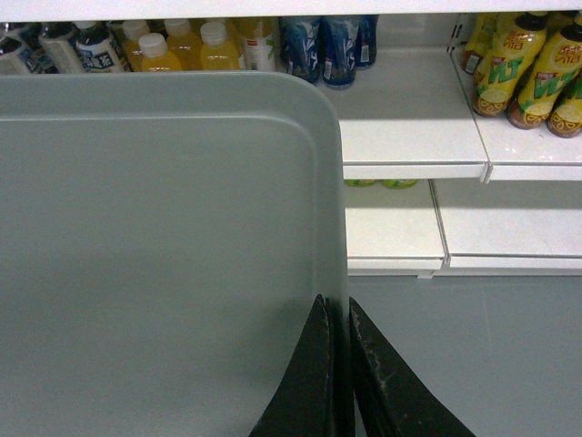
1. Am I right that point <457, 157> is closer to the camera than point <205, 235>, or not?
A) No
B) Yes
A
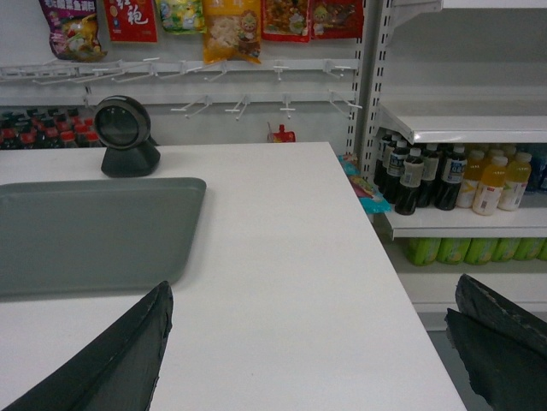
2. Am I right that point <102, 364> is closer to the camera than point <408, 189>, or not?
A) No
B) Yes
B
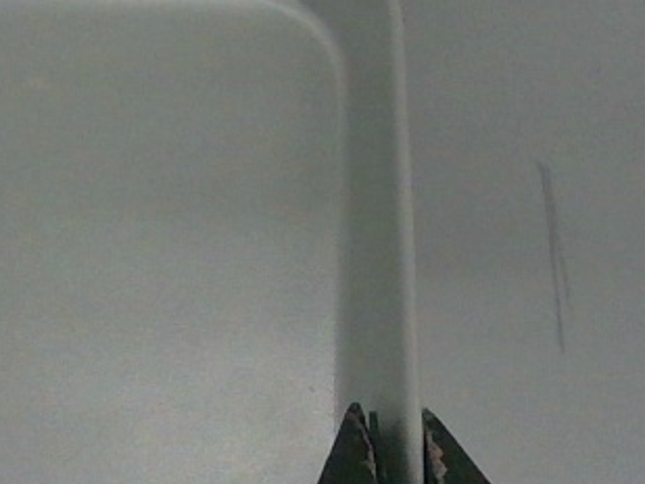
3. Am I right that point <552, 311> is closer to the camera than point <393, 443>, or not?
A) Yes
B) No
B
